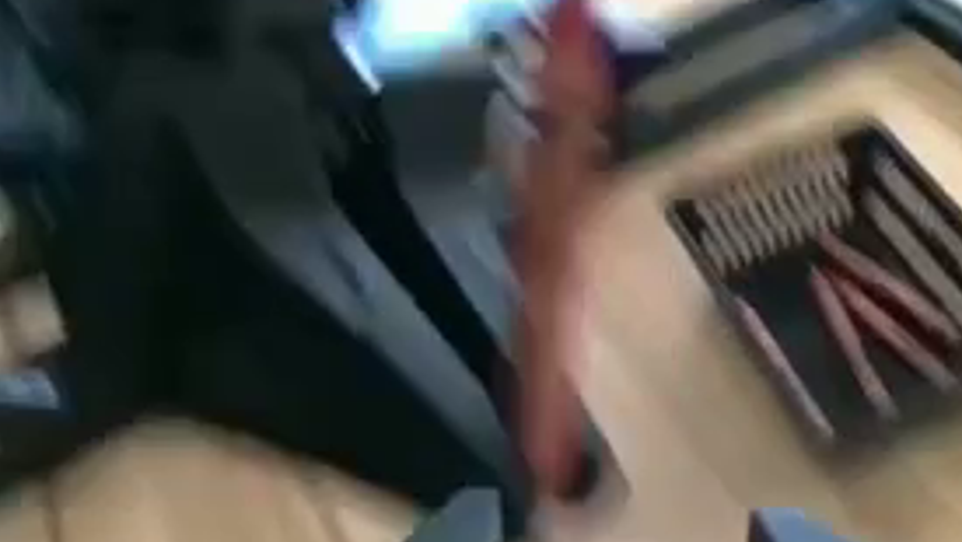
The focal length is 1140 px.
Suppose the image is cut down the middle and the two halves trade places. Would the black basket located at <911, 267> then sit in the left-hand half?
yes
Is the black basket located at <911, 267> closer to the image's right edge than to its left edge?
yes
